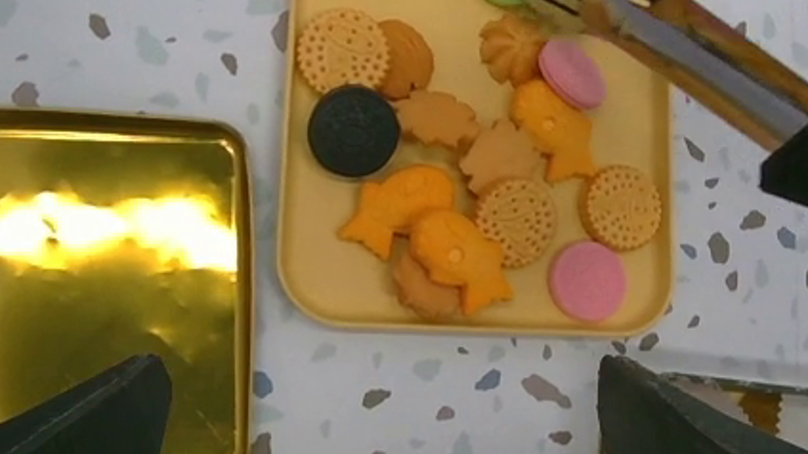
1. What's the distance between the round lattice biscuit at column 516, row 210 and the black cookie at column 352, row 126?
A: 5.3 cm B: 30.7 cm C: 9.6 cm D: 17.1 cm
C: 9.6 cm
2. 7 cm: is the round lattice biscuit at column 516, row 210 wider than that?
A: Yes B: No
B: No
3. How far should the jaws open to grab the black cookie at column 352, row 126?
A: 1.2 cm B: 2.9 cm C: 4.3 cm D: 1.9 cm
C: 4.3 cm
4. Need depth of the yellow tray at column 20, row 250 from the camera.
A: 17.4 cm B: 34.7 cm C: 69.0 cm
B: 34.7 cm
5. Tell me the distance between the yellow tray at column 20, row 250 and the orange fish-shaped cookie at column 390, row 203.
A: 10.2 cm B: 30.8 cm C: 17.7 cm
C: 17.7 cm
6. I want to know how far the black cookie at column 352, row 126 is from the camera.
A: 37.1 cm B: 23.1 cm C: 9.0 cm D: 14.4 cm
A: 37.1 cm
